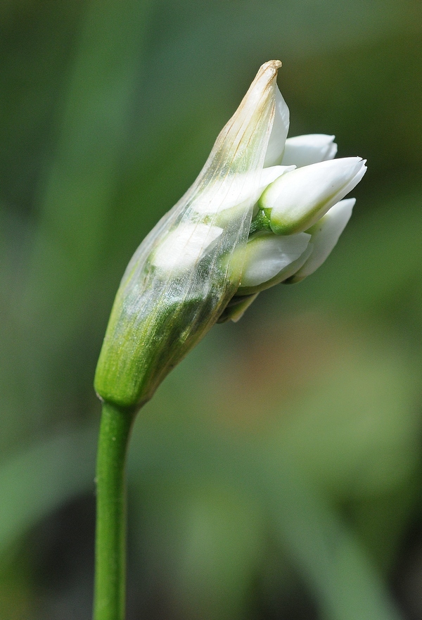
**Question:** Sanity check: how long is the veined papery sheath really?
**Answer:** It comes to about 3.2 cm.

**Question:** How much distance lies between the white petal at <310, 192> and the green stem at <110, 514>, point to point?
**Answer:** They're about 3.3 cm apart.

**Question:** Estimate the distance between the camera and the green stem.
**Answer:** Looks like 7.7 cm.

